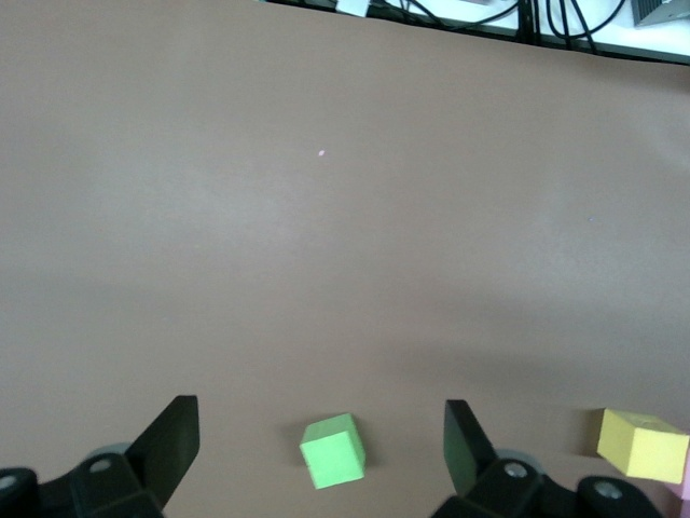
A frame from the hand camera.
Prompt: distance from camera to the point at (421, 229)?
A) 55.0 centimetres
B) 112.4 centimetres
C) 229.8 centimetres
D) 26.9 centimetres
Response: A) 55.0 centimetres

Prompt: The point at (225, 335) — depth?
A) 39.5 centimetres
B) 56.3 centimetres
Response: B) 56.3 centimetres

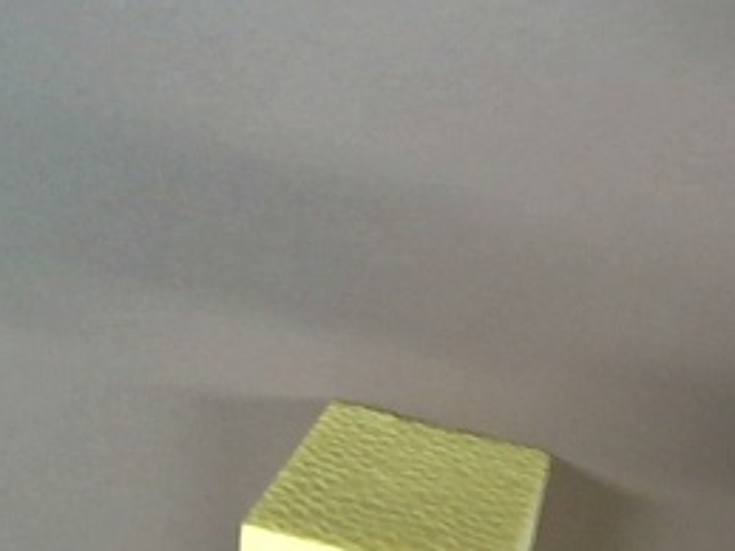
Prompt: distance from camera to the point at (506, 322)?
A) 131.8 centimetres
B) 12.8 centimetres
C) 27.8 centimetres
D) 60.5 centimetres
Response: C) 27.8 centimetres

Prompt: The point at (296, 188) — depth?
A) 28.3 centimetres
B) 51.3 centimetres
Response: A) 28.3 centimetres

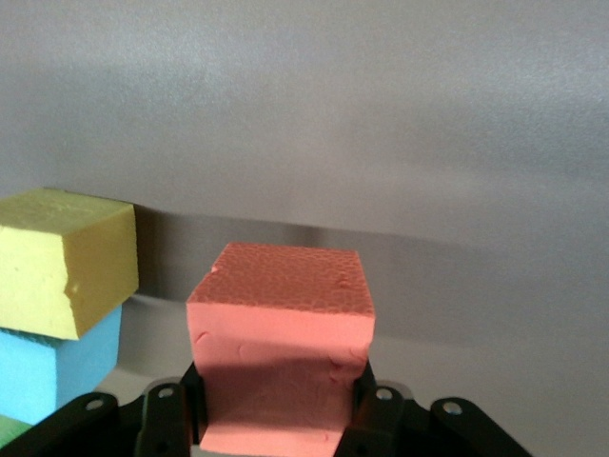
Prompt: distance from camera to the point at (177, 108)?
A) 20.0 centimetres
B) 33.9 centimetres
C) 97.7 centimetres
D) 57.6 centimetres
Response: A) 20.0 centimetres

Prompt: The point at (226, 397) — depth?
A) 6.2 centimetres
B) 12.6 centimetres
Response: B) 12.6 centimetres

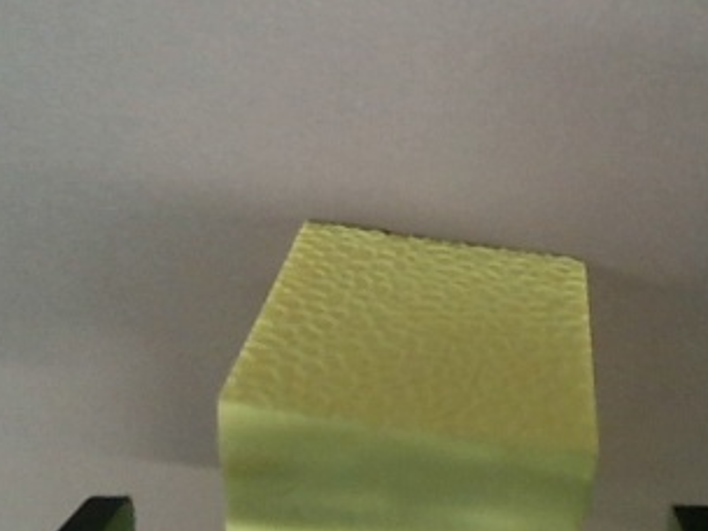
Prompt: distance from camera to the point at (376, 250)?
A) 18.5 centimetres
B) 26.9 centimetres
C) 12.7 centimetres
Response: A) 18.5 centimetres

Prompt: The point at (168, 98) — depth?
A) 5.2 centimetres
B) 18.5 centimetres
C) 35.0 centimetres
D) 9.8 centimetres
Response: B) 18.5 centimetres

